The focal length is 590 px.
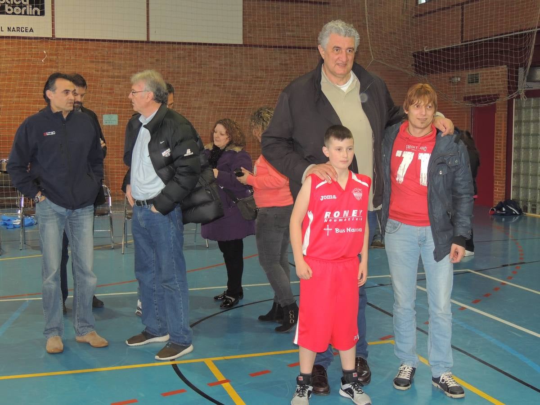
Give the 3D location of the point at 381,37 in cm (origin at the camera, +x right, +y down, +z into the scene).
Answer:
(285, -422, 1509)

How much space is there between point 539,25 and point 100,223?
30.3ft

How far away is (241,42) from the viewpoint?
1437 cm

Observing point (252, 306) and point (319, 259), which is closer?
point (319, 259)

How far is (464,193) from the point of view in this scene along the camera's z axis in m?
3.59

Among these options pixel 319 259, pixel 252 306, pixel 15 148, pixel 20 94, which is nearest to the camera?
pixel 319 259

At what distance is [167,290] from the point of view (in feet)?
14.2

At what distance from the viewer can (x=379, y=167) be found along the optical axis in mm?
3730

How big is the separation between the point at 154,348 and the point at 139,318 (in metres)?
0.86

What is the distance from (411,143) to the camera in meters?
3.64

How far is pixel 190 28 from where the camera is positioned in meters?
13.9

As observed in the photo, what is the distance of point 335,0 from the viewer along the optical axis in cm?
1481

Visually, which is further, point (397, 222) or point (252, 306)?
point (252, 306)

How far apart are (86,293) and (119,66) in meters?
10.3

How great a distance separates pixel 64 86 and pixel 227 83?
10.4 m

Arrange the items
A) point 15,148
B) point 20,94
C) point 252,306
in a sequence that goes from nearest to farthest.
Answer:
point 15,148, point 252,306, point 20,94

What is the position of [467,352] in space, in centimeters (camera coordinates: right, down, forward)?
(146, 111, 438)

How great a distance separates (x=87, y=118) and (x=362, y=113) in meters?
2.24

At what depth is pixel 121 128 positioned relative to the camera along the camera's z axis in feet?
46.1

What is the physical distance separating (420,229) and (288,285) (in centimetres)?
164

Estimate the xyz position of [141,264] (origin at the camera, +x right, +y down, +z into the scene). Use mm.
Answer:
(-969, 472, 4477)

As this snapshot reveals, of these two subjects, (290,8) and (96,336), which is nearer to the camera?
(96,336)

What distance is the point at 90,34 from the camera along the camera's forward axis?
1344 centimetres
